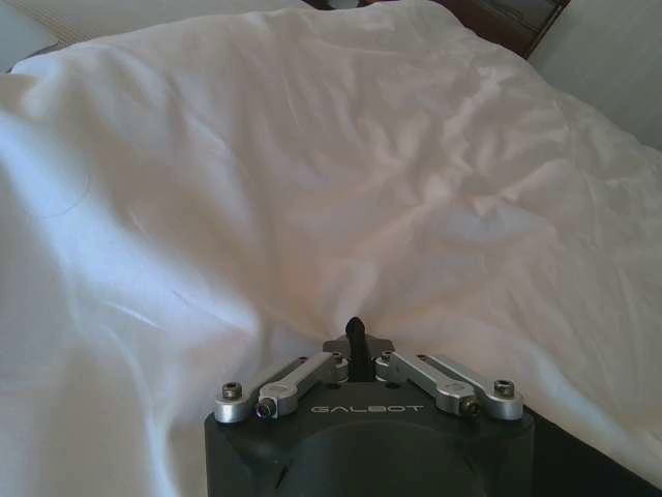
How much extra distance from the camera does the white duvet at (x=310, y=176) have compared with the spot at pixel (x=329, y=340)? A rough figure will do. Reply in plain English. Taking the spot at pixel (x=329, y=340) as the reference, the white duvet at (x=310, y=176) is farther away by 9 centimetres.
From where this photo was taken, how far away is the spot at pixel (x=74, y=117)? A rough figure will do. Reply in plain English. The spot at pixel (x=74, y=117) is at a depth of 19 centimetres.
Tell me how far into the scene the spot at pixel (x=639, y=291) sits, measured from the camera. A rough figure will do. Reply in plain English. The photo places the spot at pixel (x=639, y=291) at a depth of 40 centimetres.
How far away from the viewer does the spot at pixel (x=339, y=62) sit? A rough figure will do. Reply in plain English. From the lens, the spot at pixel (x=339, y=62) is about 45 centimetres away.
For this photo, is the spot at pixel (x=601, y=108) or the spot at pixel (x=502, y=268) closer to the camera? Reply in plain English. The nearer to the camera, of the spot at pixel (x=601, y=108) and the spot at pixel (x=502, y=268), is the spot at pixel (x=502, y=268).
I'd like to know the distance between the spot at pixel (x=502, y=268) and the white duvet at (x=310, y=176). A rough figure will do. Reply in plain English. Straight-line distance, the spot at pixel (x=502, y=268) to the white duvet at (x=310, y=176): 16 centimetres.
Judging from the image, how far is the spot at pixel (x=74, y=117) from the spot at pixel (x=639, y=291)? A rough figure will do. Reply in plain English. A straight line from the spot at pixel (x=74, y=117) to the spot at pixel (x=639, y=291) would be 48 centimetres long.
For this image, determine the depth of the spot at pixel (x=168, y=290). A rough figure will do. Reply in plain English. Measured from the camera, the spot at pixel (x=168, y=290) is 17 centimetres away.
